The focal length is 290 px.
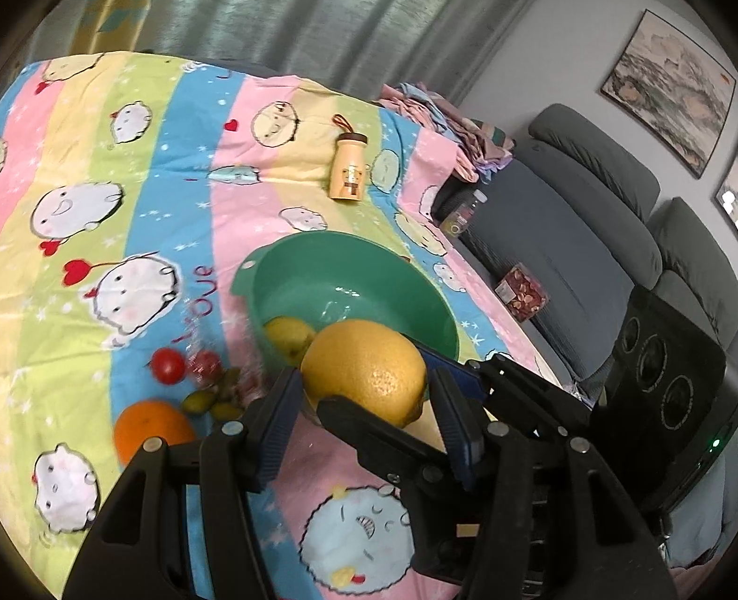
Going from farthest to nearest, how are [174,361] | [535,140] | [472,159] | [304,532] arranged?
[535,140]
[472,159]
[174,361]
[304,532]

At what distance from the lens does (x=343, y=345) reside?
0.373ft

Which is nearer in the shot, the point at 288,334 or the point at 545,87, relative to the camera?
the point at 288,334

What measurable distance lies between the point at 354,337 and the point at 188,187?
43.5cm

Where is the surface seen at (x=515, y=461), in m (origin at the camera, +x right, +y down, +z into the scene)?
(0.039, 0.043, 0.060)

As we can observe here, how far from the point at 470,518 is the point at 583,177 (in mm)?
1070

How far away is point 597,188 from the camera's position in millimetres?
687

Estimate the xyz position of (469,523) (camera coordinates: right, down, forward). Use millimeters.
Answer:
(32, 71, 67)

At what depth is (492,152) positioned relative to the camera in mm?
720

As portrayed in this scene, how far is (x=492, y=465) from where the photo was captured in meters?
0.07

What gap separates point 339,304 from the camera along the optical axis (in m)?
0.35

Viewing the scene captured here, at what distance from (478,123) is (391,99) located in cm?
46.9

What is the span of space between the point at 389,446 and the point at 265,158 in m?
0.54

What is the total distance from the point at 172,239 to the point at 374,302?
0.27m

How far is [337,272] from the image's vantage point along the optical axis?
1.115 ft

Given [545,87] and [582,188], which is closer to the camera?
[582,188]

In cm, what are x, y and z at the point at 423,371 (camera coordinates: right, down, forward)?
(2.4, 3.1, 12.3)

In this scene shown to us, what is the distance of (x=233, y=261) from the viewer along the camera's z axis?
32.1 centimetres

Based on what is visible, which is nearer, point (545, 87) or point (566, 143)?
point (566, 143)

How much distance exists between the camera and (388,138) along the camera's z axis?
0.62m

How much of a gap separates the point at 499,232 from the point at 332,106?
54.5 centimetres

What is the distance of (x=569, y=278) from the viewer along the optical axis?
2.118ft

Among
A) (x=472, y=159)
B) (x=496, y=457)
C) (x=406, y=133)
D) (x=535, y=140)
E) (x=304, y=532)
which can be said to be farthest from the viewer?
(x=535, y=140)
